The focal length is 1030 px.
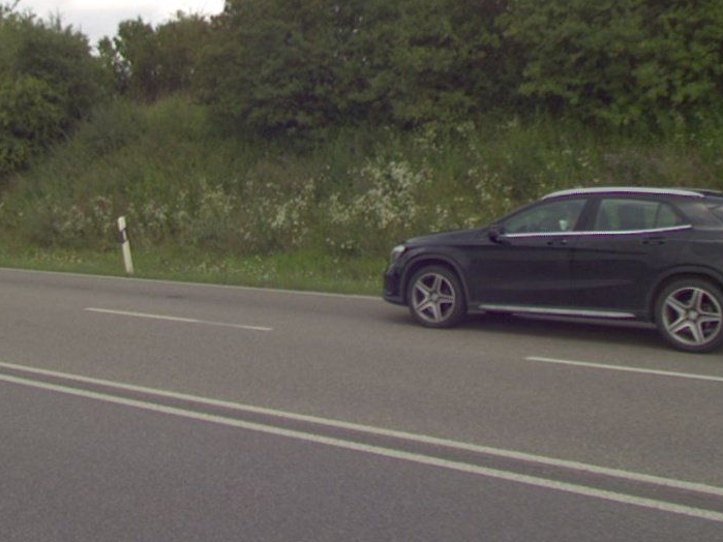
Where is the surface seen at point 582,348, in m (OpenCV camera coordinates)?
(2.09, 0.70, 10.47)

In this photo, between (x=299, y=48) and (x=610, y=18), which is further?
(x=299, y=48)

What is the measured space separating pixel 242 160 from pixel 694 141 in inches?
389

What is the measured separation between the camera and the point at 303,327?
462 inches

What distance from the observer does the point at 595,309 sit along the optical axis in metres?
10.7

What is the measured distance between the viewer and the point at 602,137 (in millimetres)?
19751

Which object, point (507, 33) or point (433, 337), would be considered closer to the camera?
point (433, 337)

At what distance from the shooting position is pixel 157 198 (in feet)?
77.2

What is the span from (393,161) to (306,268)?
12.0 feet

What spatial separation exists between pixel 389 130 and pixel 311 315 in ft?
31.8

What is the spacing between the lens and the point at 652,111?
19.3m

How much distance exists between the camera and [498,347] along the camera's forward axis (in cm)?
1044

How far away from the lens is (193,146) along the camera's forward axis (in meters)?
26.0

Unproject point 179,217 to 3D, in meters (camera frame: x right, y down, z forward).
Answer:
(-3.85, -1.08, 21.46)

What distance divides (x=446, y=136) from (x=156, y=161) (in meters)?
7.78

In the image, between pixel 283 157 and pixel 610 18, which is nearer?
pixel 610 18

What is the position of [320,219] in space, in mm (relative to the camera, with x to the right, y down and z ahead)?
(-853, -968, 20173)

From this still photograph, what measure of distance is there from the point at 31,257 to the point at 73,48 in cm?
773

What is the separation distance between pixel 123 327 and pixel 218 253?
9.35 m

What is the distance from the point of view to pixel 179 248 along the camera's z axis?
21.6 meters

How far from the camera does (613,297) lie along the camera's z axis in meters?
10.5

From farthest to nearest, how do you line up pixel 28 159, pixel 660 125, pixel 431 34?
1. pixel 28 159
2. pixel 431 34
3. pixel 660 125

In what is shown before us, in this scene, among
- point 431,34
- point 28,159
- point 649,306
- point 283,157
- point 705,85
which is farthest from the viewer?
point 28,159
